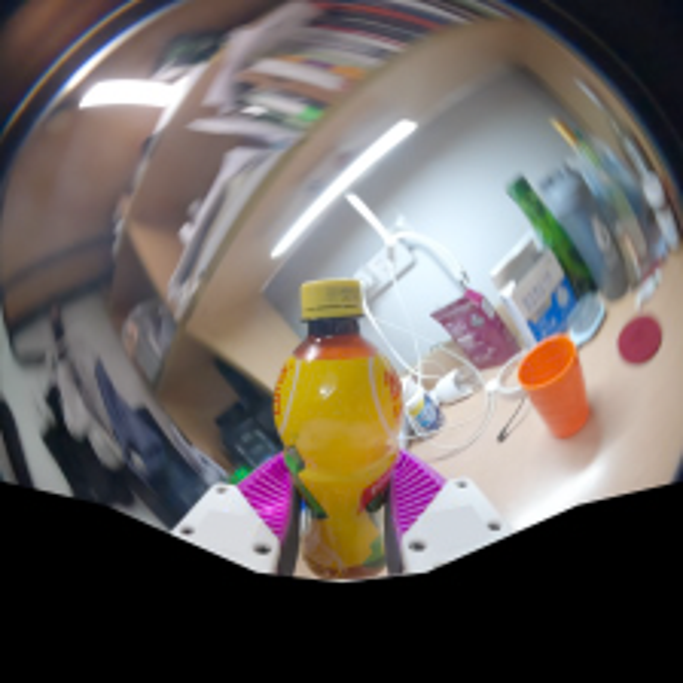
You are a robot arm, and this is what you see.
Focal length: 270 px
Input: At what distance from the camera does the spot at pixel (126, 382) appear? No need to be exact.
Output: Approx. 69 cm
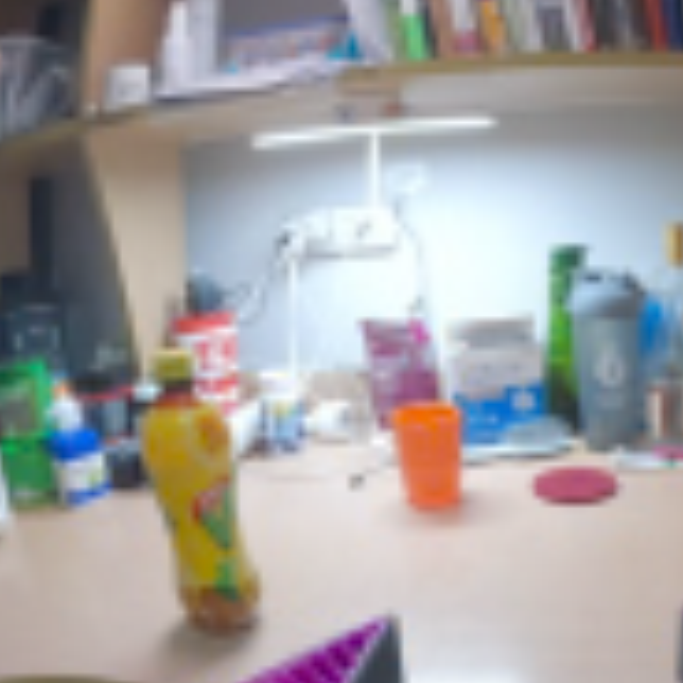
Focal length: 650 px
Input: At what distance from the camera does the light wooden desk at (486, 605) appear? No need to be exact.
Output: Approx. 45 cm
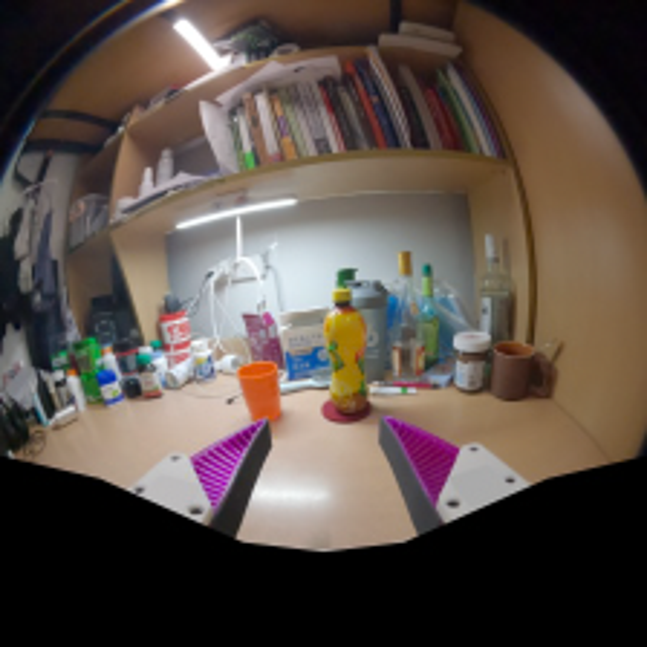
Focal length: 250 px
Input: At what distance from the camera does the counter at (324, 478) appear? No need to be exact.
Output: Approx. 28 cm
